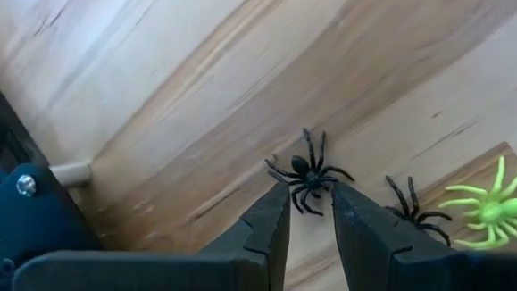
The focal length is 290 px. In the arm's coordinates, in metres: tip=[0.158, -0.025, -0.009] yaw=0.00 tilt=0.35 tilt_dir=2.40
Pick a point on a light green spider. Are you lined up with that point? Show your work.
Light green spider: pixel (496, 206)
Going straight down, the gripper lands at: (316, 193)
Error right in the picture ≈ 0.061 m
Error up in the picture ≈ 0.000 m
Picture right, in the arm's axes = (cos(yaw), sin(yaw)) = (cos(0.00), sin(0.00)) = (1.000, 0.000)
Picture up, in the arm's axes = (-sin(yaw), cos(yaw)) = (0.000, 1.000)
Move = error right * picture right + error up * picture up = 0.061 * (1.000, 0.000) + 0.000 * (0.000, 1.000) = (0.061, 0.000) m
Target = tip + move = (0.158, -0.025) + (0.061, 0.000) = (0.219, -0.025) m
Length of the move = sqrt(0.061^2 + 0.000^2) = 0.061 m
Lined up (within 0.02 m)? 0.061 >= 0.02, so no
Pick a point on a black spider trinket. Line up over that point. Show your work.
Black spider trinket: pixel (307, 173)
Going straight down, the gripper lands at: (316, 193)
Error right in the picture ≈ -0.004 m
Error up in the picture ≈ 0.008 m
Picture right, in the arm's axes = (cos(yaw), sin(yaw)) = (cos(0.00), sin(0.00)) = (1.000, 0.000)
Picture up, in the arm's axes = (-sin(yaw), cos(yaw)) = (0.000, 1.000)
Move = error right * picture right + error up * picture up = -0.004 * (1.000, 0.000) + 0.008 * (0.000, 1.000) = (-0.004, 0.008) m
Target = tip + move = (0.158, -0.025) + (-0.004, 0.008) = (0.154, -0.017) m
Length of the move = sqrt((-0.004)^2 + 0.008^2) = 0.009 m
Lined up before the move (within 0.02 m)? 0.009 < 0.02, so yes
